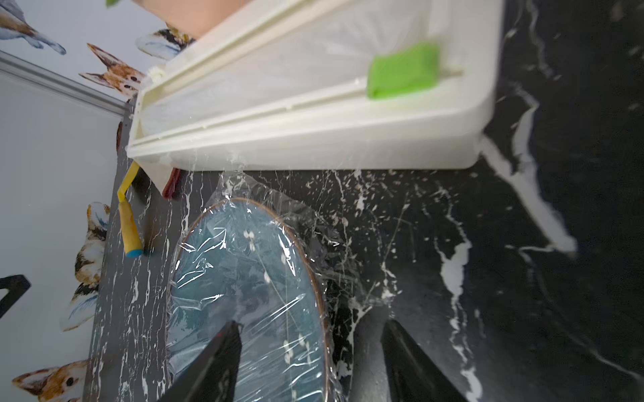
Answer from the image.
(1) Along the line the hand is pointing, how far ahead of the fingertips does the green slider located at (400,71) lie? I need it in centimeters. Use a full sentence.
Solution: The along-axis distance from the fingertips to the green slider located at (400,71) works out to 1.9 cm.
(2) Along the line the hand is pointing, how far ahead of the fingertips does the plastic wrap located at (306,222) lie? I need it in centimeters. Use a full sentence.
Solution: The along-axis distance from the fingertips to the plastic wrap located at (306,222) works out to 10.6 cm.
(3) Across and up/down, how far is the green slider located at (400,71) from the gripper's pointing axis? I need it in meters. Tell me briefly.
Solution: Move the gripper 0.027 m right and 0.091 m up.
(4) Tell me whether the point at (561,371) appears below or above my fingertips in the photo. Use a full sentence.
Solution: The point at (561,371) appears below the fingertips in the photo.
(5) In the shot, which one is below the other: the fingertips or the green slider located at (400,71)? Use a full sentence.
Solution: In the shot, the fingertips are below the green slider located at (400,71).
